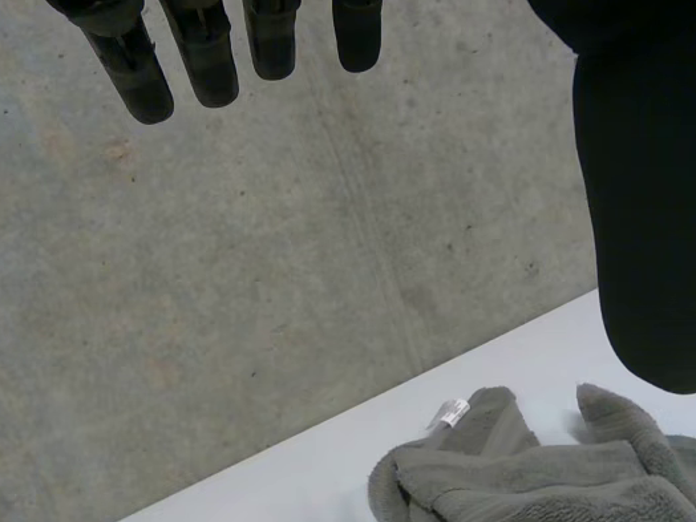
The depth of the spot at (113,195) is 61 centimeters.
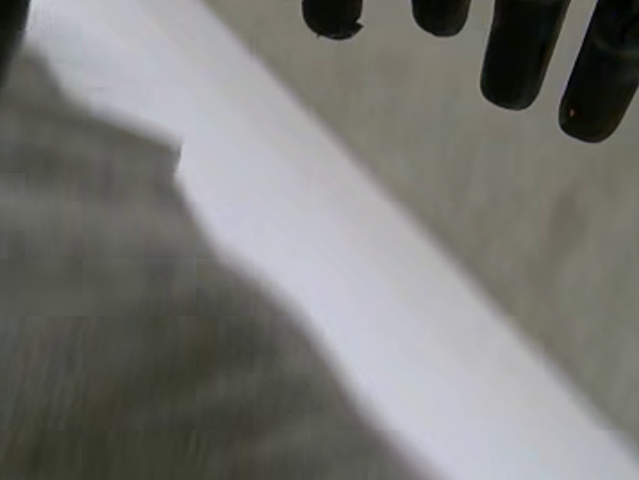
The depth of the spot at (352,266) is 54 centimeters.
